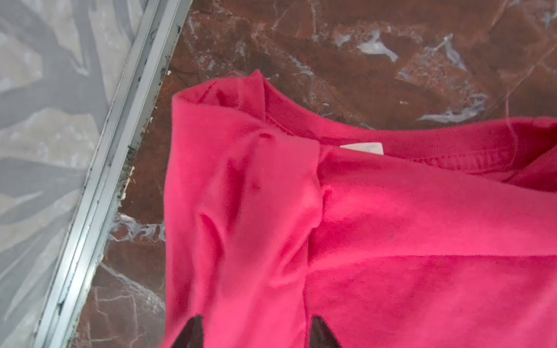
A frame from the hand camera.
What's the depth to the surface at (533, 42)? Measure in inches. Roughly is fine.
7
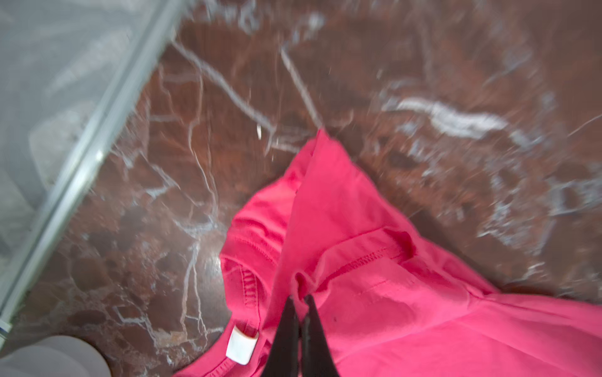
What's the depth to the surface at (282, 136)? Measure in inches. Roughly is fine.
7
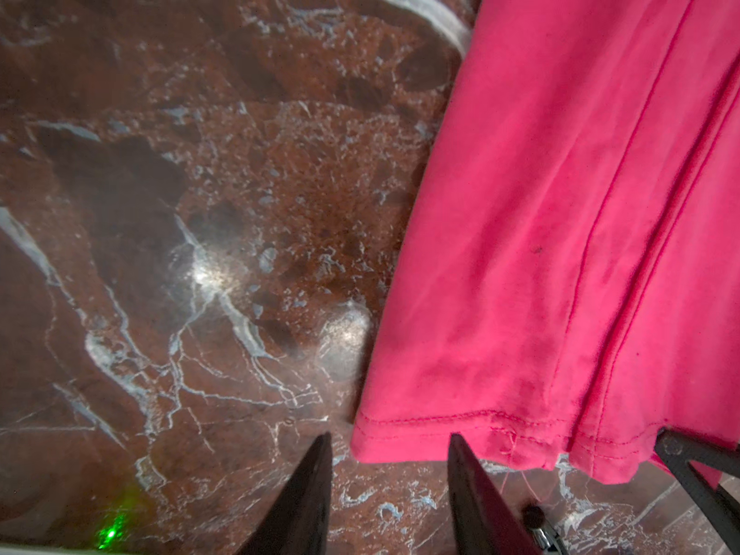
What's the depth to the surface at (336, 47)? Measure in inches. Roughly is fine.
4
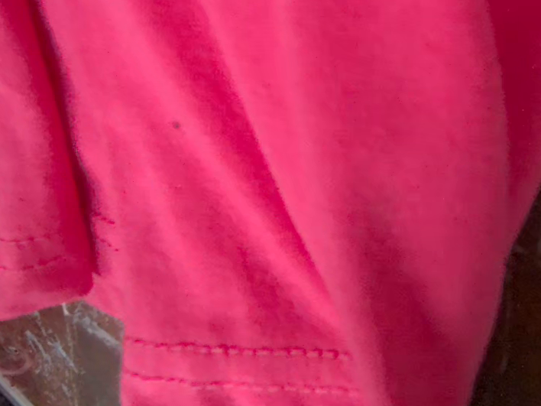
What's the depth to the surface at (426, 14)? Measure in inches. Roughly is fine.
2
